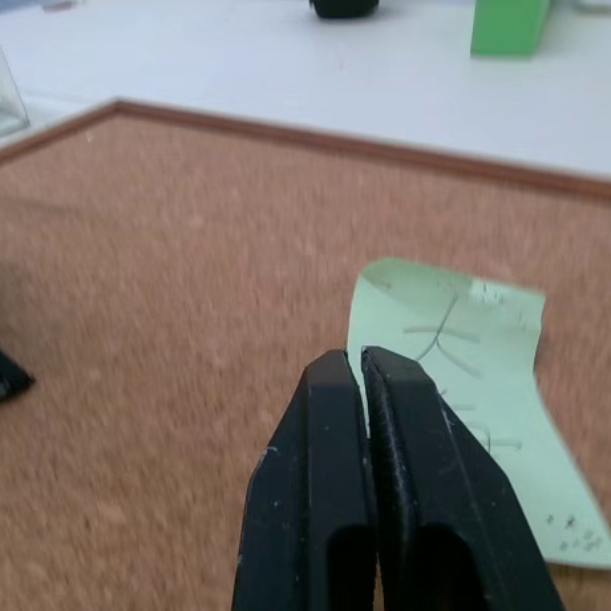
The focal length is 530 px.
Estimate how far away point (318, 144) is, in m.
0.27
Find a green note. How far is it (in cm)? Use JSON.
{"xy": [470, 328], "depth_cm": 14.0}
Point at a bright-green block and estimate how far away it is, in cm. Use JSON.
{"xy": [509, 25], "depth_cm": 38.5}
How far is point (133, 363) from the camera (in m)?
0.15
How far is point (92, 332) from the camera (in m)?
0.16
